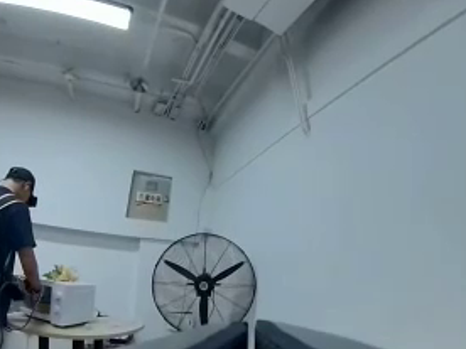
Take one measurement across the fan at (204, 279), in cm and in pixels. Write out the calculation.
True size ≈ 72.7 cm
Edges: (153, 286), (252, 273)
Size in the image = √((252 − 153)² + (286 − 273)²) = 100 px
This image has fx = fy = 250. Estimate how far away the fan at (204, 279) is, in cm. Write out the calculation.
Depth = focal length × true size ÷ size in the image = 250 × 72.7 ÷ 100 = 181.8 cm
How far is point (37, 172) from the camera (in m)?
2.163
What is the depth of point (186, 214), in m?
2.818
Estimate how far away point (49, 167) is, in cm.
222.7
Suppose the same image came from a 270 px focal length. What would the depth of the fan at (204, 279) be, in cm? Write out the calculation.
Depth = focal length × true size ÷ size in the image = 270 × 72.7 ÷ 100 = 196.3 cm
